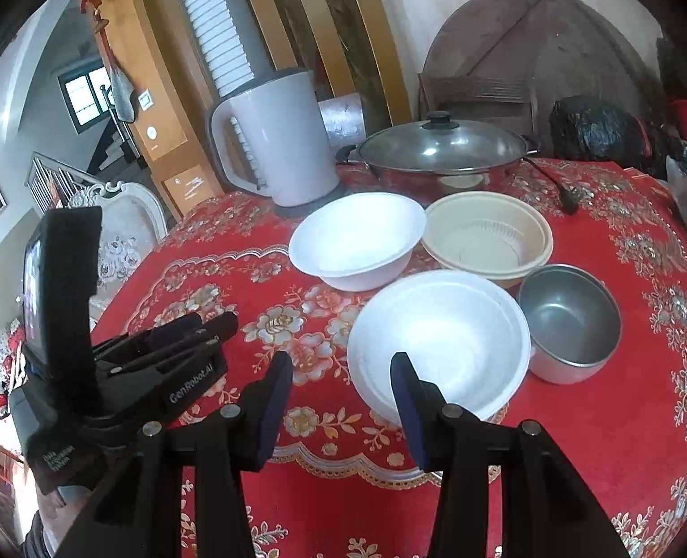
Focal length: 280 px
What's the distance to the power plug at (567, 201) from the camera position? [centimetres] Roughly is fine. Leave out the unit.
29
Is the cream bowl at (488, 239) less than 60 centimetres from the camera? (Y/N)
Y.
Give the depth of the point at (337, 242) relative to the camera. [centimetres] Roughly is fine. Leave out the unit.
34
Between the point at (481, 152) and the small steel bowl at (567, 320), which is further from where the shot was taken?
point at (481, 152)
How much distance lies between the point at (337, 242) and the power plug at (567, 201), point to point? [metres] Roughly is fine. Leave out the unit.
0.34
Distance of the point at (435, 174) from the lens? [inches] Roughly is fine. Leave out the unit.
12
